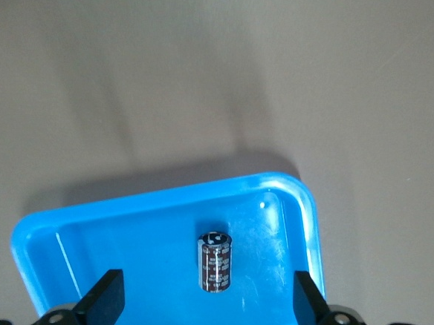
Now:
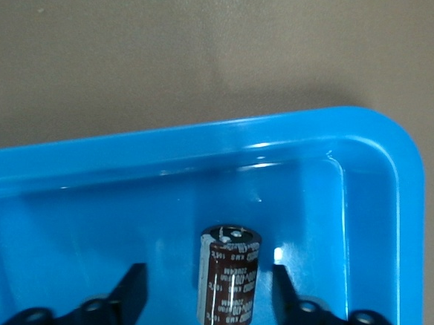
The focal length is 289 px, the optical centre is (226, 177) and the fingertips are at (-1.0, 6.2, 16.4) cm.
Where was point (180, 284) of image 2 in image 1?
[187, 263]
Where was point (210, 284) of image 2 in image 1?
[203, 266]
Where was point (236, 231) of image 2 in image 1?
[218, 236]
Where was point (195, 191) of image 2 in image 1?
[194, 213]
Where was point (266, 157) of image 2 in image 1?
[233, 193]
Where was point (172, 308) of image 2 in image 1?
[185, 279]
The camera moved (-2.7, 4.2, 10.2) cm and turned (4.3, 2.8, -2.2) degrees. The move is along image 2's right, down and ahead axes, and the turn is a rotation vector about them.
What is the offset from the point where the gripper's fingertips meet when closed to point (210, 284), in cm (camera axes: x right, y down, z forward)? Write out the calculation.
Match in image 1: (203, 266)
Lens distortion: small
With the camera's turn undone = (203, 266) rotated by (-4.3, -2.8, 2.2) degrees = (184, 290)
Shift in x = 184 - 210 = -26 px
Pixels from centre = 184 - 226 = -42 px
Depth = (focal length × move right - pixels from centre × move ahead) / shift = (289 × (-2.7) - (-42) × 10.2) / (-26) = (-780.3 - (-428.4)) / (-26) = -351.9 / (-26) = 13.5 cm
Right of the camera = (x - centre x) × depth / focal length = (210 - 226) × 13.5 / 289 = -0.7 cm
Down from the camera = (y - centre y) × depth / focal length = (284 - 177) × 13.5 / 289 = 5.0 cm
Offset = (right, down, depth) - fingertips = (-0.7, 5.0, 13.5) - (-1.0, 6.2, 16.4) = (0.3, -1.2, -2.9) cm
Would closing now pinch that exact spot? maybe
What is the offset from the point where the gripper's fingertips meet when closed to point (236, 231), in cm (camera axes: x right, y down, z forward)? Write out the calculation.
Match in image 1: (218, 236)
Lens distortion: small
With the camera's turn undone = (218, 236) rotated by (-4.3, -2.8, 2.2) degrees = (201, 259)
Shift in x = 201 - 236 = -35 px
Pixels from centre = 201 - 226 = -25 px
Depth = (focal length × move right - pixels from centre × move ahead) / shift = (289 × (-2.7) - (-25) × 10.2) / (-35) = (-780.3 - (-255)) / (-35) = -525.3 / (-35) = 15.0 cm
Right of the camera = (x - centre x) × depth / focal length = (236 - 226) × 15.0 / 289 = 0.5 cm
Down from the camera = (y - centre y) × depth / focal length = (231 - 177) × 15.0 / 289 = 2.8 cm
Offset = (right, down, depth) - fingertips = (0.5, 2.8, 15.0) - (-1.0, 6.2, 16.4) = (1.5, -3.4, -1.4) cm
Would closing now pinch that exact spot? no
